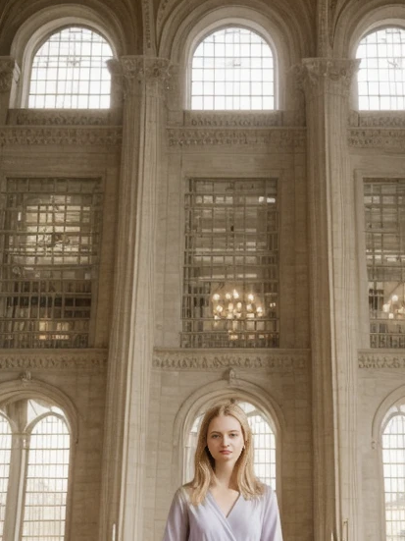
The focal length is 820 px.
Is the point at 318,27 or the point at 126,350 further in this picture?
the point at 318,27

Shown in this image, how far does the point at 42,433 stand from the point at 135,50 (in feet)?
30.4

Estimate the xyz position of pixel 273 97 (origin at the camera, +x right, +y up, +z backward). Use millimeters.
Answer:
(1711, 4128, -20192)

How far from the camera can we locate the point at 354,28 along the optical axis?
20451 mm

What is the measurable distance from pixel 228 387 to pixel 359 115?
710 cm

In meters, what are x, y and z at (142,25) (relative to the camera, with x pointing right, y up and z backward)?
(-1.41, 5.81, -20.32)

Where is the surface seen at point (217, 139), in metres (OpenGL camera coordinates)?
(0.35, 3.00, -19.42)

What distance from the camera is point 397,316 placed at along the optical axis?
58.2 ft

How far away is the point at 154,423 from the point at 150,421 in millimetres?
107

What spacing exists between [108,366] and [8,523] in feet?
12.3

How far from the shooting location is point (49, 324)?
59.4 ft

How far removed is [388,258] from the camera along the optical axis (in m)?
18.2

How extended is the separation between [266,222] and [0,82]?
23.3ft

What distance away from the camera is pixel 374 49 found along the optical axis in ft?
67.6

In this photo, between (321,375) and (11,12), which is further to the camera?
(11,12)

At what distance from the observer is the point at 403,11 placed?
2069 cm

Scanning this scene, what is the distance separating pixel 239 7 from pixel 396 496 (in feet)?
40.8

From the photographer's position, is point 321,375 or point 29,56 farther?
point 29,56

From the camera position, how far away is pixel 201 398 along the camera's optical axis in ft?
55.9

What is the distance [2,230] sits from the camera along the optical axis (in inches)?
742

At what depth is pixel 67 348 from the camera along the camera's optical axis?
57.8 ft
